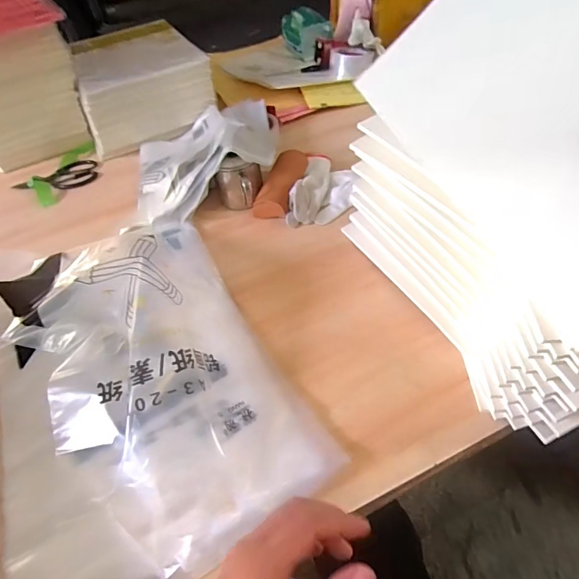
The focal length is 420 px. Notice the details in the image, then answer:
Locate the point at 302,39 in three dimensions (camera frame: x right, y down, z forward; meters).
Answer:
(0.033, -0.630, 1.063)

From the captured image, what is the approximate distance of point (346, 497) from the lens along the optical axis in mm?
429

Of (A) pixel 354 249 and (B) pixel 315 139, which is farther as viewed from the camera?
(B) pixel 315 139

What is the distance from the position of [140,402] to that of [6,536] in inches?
7.74

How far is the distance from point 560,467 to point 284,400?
99.0 centimetres

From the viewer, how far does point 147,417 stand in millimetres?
499

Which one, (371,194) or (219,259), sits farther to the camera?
(219,259)

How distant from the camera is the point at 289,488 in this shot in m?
0.44

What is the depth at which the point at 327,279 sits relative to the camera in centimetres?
61.9

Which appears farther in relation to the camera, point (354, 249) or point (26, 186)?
point (26, 186)

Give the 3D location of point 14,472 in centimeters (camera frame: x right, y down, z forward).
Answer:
(-31.0, 20.6, 47.4)

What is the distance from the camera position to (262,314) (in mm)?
582

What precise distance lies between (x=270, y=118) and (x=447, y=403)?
656mm

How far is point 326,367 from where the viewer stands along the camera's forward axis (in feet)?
1.74

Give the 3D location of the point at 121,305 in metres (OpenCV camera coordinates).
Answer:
(-0.204, 0.020, 0.511)

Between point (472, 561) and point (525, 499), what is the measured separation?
21.1 centimetres

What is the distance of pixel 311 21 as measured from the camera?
42.59 inches

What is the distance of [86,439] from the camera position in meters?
0.44

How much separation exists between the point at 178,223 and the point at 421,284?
1.370 feet

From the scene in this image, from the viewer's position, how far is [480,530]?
1.05 m

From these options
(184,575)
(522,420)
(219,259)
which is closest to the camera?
(184,575)

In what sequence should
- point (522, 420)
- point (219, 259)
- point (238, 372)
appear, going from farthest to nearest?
point (219, 259) → point (238, 372) → point (522, 420)

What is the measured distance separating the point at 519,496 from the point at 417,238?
91.4 cm
